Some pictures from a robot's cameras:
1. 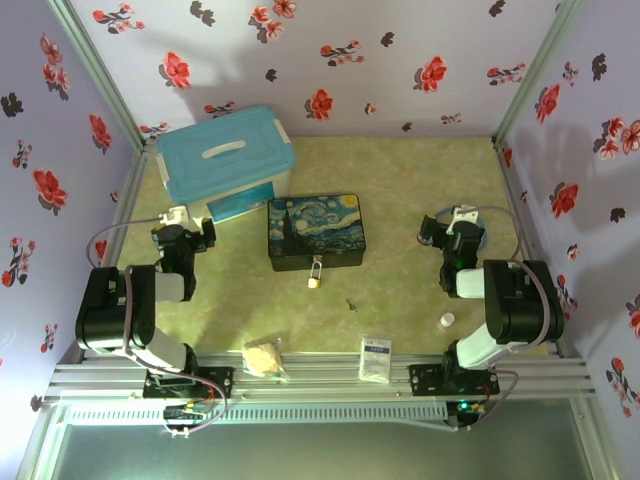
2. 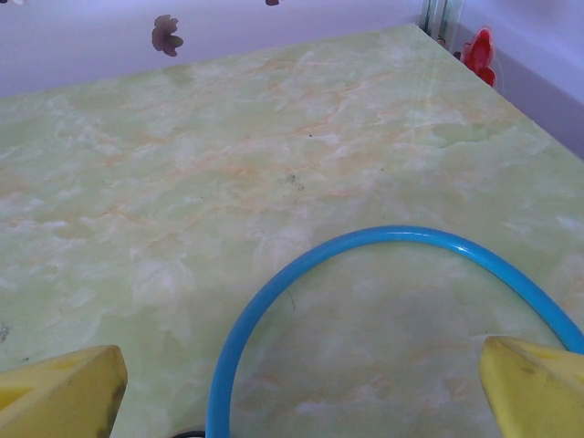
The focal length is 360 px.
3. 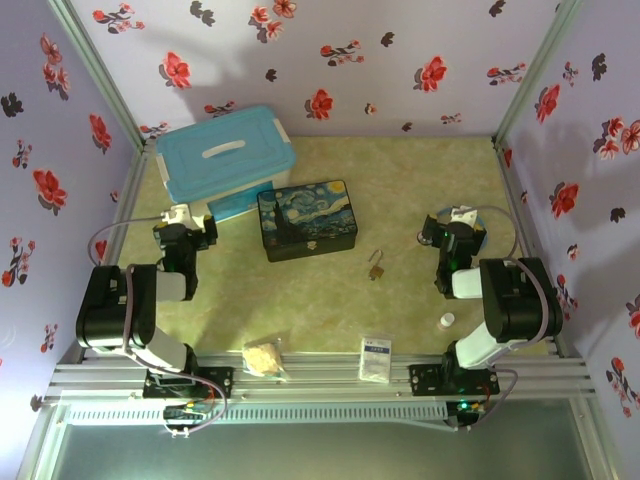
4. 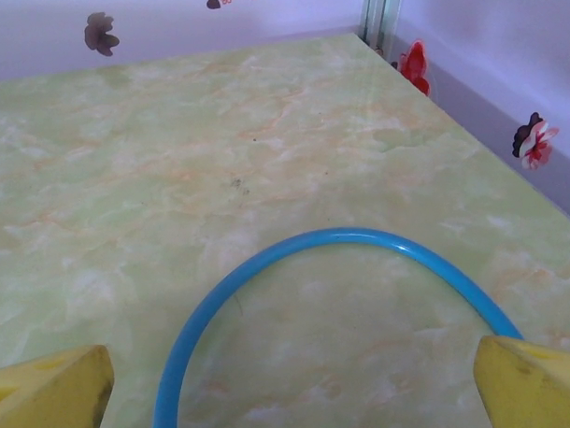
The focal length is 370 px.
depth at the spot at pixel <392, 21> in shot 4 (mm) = 437
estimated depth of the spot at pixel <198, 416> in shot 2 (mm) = 149
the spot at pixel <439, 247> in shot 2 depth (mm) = 195
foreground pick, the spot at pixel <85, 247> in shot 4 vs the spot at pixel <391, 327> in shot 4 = spot at pixel <391, 327> in shot 4
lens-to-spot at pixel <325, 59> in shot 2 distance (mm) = 363
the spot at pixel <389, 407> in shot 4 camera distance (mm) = 149
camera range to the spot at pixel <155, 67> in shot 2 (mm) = 403
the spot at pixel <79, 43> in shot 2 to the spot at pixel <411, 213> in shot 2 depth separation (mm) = 157
